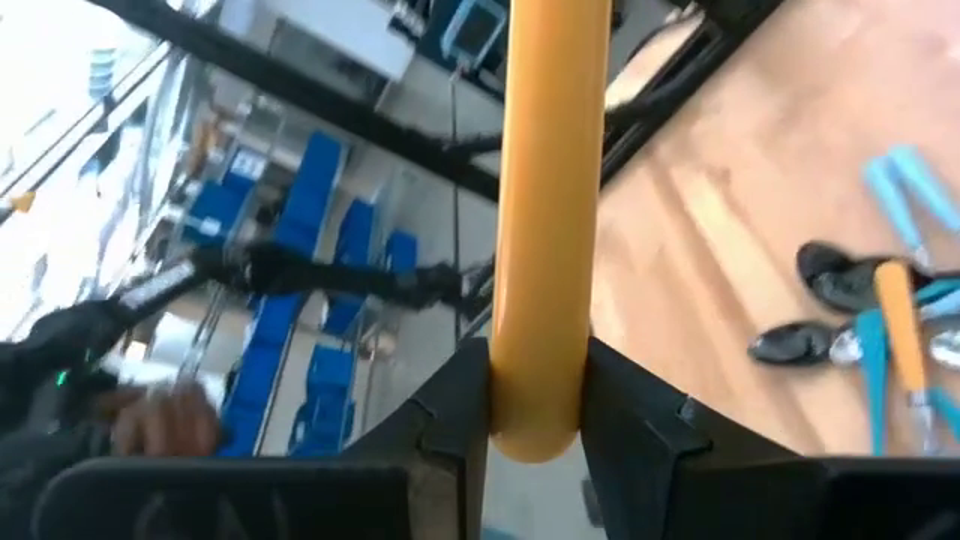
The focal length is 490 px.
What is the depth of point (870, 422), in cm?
34.6
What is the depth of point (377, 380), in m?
3.794
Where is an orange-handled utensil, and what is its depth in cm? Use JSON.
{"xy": [546, 195], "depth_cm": 8.6}
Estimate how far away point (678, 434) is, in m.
0.064
